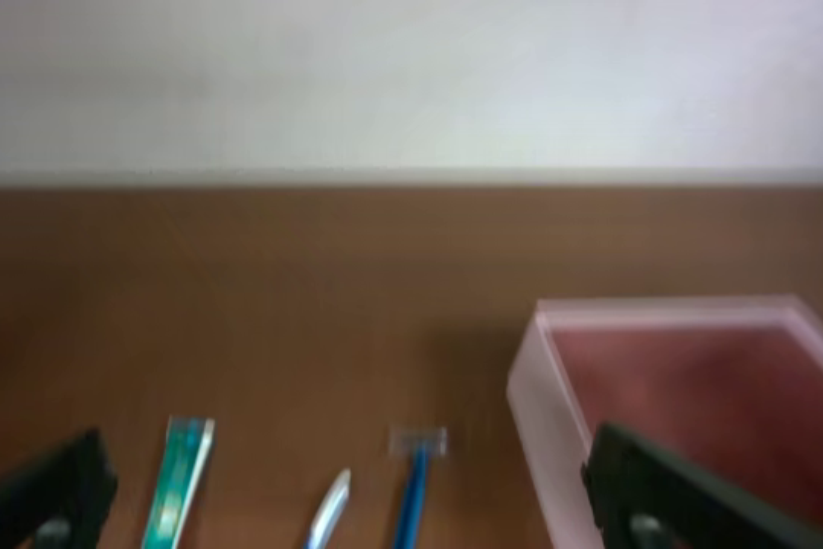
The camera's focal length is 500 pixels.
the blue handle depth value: 0.321 metres
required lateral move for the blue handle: Right
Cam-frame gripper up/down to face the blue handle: Down
